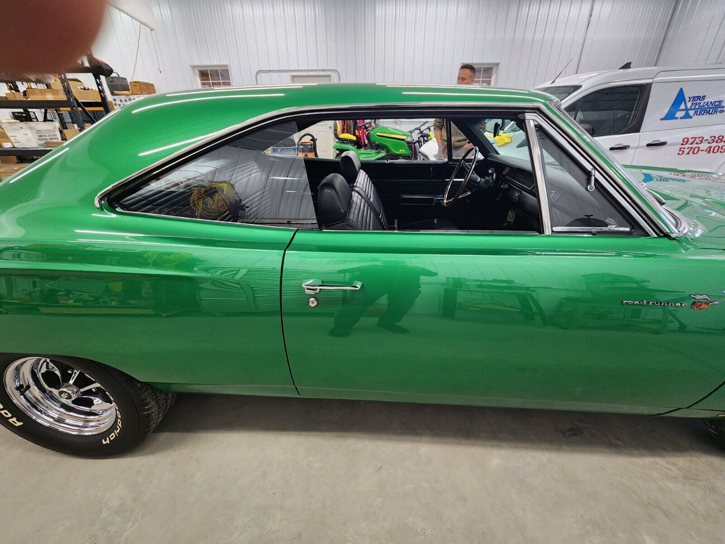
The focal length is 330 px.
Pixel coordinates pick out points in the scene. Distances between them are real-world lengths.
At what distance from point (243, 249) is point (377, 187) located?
154cm

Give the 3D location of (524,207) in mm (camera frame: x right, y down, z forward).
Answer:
(852, -339, 1707)

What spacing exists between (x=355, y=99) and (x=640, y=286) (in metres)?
1.14

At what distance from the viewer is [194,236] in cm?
111

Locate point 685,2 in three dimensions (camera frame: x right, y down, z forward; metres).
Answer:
(7.59, -6.32, 7.64)

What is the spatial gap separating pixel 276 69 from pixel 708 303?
9419 mm

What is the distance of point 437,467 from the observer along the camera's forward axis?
1.42 metres

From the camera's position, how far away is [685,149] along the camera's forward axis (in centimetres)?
376

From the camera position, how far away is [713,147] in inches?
146

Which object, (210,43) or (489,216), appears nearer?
(489,216)

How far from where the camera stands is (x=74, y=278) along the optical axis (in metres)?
1.08

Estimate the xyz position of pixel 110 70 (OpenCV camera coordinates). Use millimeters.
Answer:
(-2777, -2222, 3592)

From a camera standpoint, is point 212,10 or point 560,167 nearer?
point 560,167

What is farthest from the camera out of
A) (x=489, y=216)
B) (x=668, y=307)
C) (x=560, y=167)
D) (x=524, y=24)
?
(x=524, y=24)

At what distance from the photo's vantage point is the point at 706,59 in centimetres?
721

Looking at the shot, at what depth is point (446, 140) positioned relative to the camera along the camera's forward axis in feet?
8.17

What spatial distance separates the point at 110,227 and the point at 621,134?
4876 mm

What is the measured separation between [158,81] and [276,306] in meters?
10.6

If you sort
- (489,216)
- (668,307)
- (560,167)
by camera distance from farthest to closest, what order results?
(489,216) > (560,167) > (668,307)

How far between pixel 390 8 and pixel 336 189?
28.0 ft

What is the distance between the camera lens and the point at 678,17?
25.5 feet

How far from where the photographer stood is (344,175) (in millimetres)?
1951

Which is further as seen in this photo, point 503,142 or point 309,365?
point 503,142
